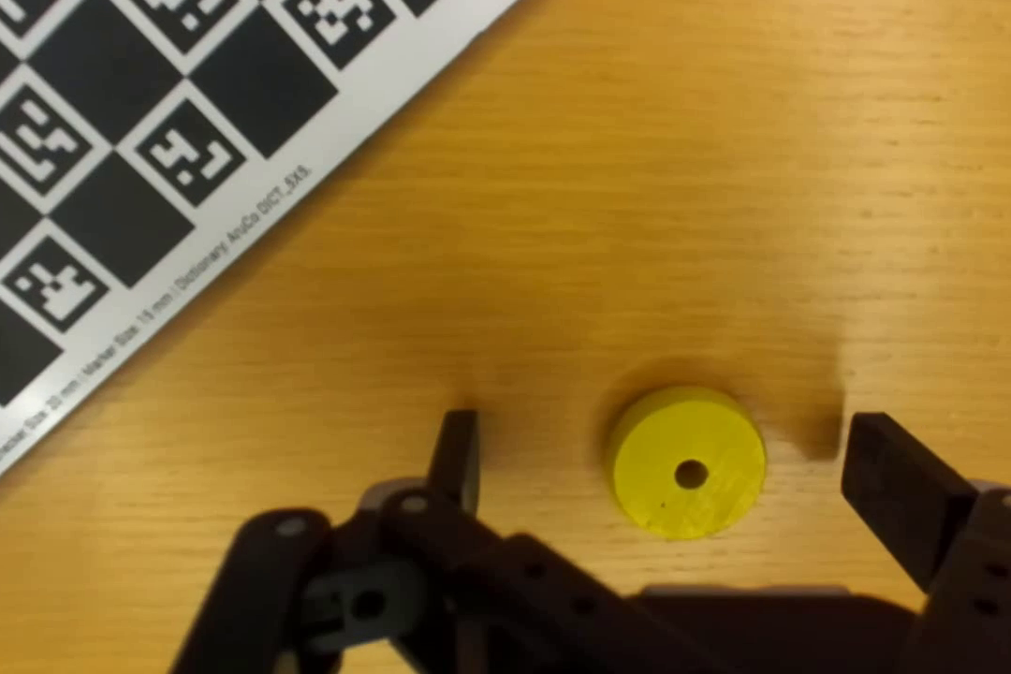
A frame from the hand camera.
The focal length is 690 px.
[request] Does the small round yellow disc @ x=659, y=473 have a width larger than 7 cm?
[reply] no
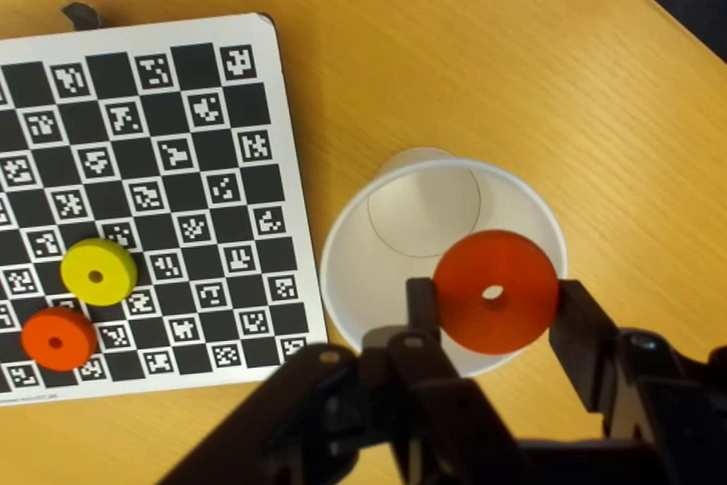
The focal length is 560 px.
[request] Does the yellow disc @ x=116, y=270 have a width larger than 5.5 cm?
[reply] no
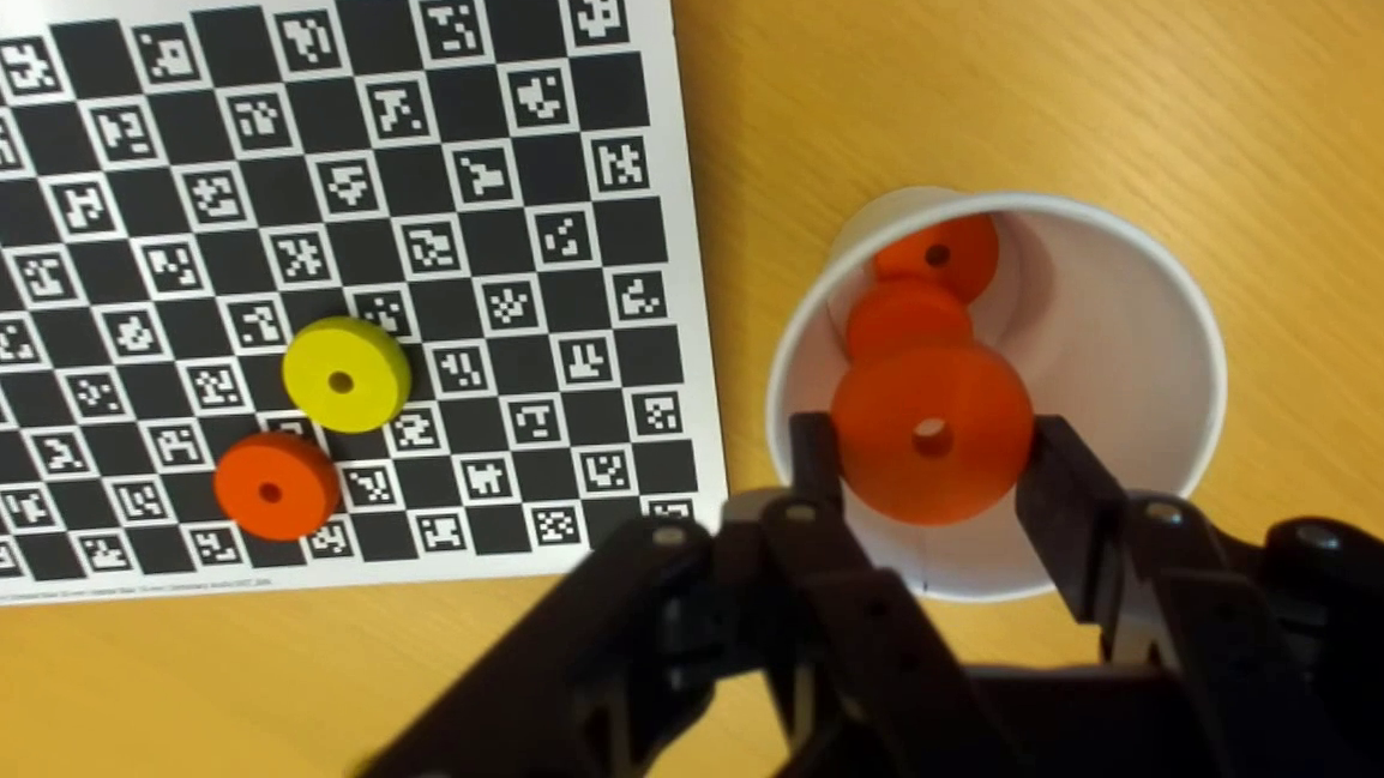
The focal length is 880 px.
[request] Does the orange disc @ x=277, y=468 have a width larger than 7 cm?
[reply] no
